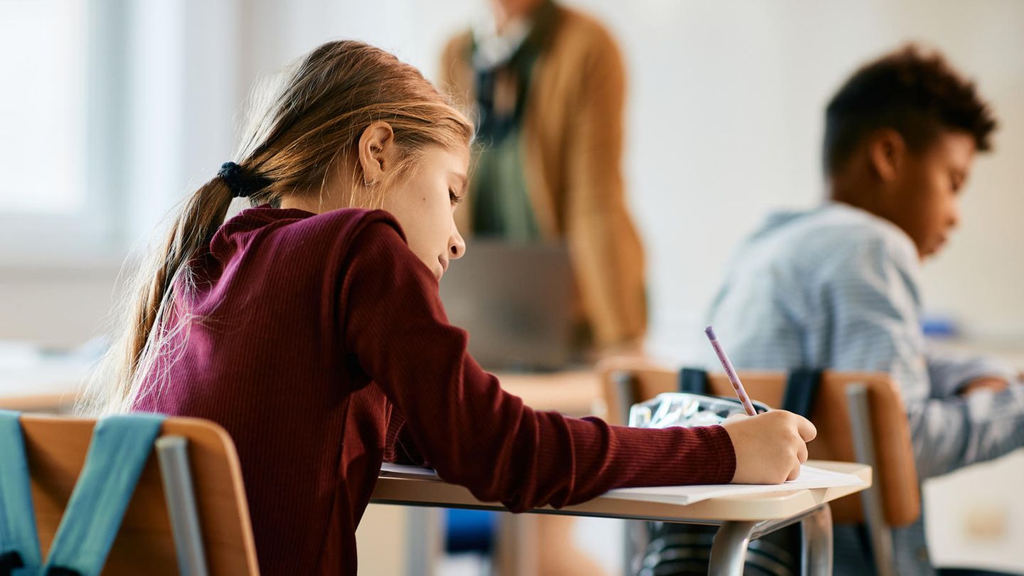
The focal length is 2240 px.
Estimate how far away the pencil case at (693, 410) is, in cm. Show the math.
Endpoints: (629, 410), (744, 410)
Actual size ≈ 11.0 cm
Size in the image = 744 − 629 = 115 px
Depth = focal length × actual size / size in the image = 2240 × 11.0 / 115 = 214.3 cm
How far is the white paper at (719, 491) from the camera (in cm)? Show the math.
Endpoints: (602, 498), (850, 473)
Actual size ≈ 21.7 cm
Size in the image = √((850 − 602)² + (498 − 473)²) = 249 px
Depth = focal length × actual size / size in the image = 2240 × 21.7 / 249 = 195.2 cm
